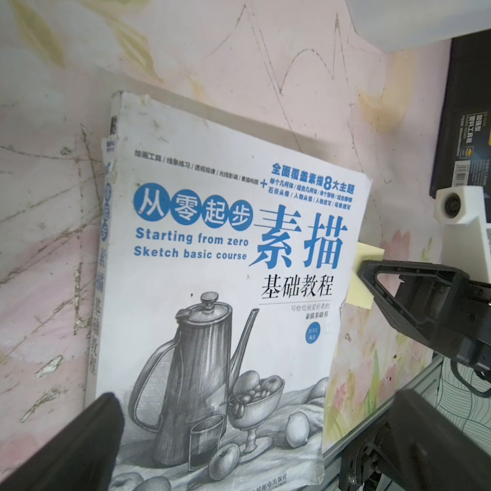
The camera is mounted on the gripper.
remaining end effector advance to the note at column 359, row 294 in millimetres? -> The note at column 359, row 294 is 147 mm ahead.
The note at column 359, row 294, left of the hand or right of it? -> Right, I think.
